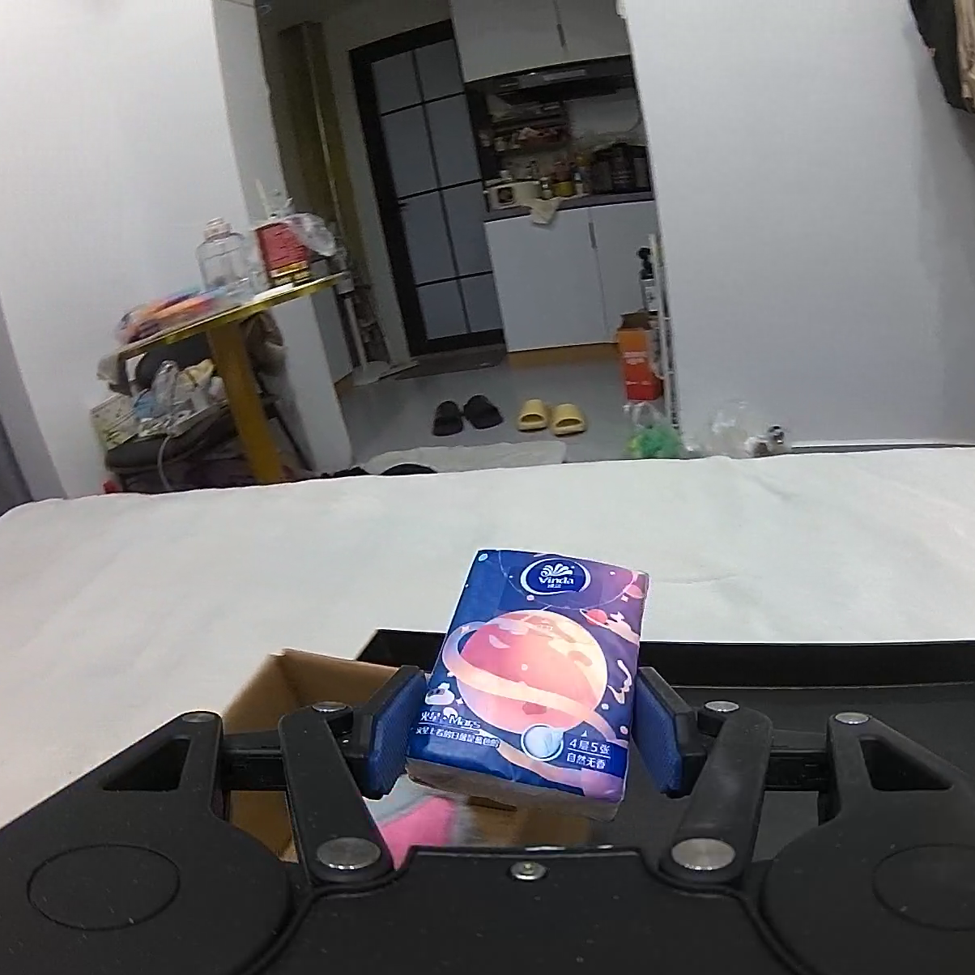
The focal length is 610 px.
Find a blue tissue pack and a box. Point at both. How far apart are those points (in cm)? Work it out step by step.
Blue tissue pack: pixel (526, 714), depth ≈ 11.9 cm
Box: pixel (634, 338), depth ≈ 187.4 cm
Difference across the image ≈ 76.0 cm
Depth difference = 187.4 − 11.9 = 175.5 cm
Total distance = √(difference across the image² + depth difference²) = √(76.0² + 175.5²) = 191.2 cm
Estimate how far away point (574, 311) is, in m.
2.362
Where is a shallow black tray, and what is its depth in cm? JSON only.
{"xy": [958, 700], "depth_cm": 25.1}
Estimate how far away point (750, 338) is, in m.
1.251
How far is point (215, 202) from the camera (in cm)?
130.6
